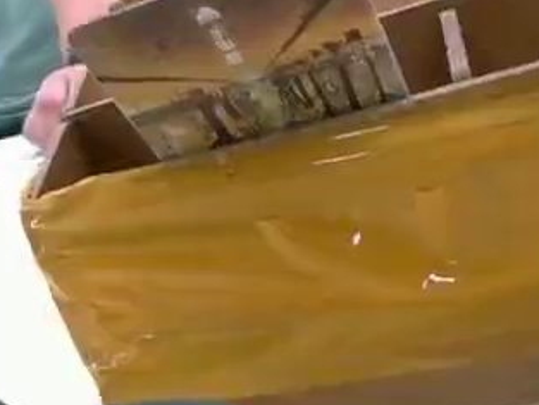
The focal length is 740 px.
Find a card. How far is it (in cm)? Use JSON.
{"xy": [250, 54], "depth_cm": 13.3}
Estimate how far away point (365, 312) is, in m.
0.150
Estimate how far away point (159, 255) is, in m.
0.156
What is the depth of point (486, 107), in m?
0.131
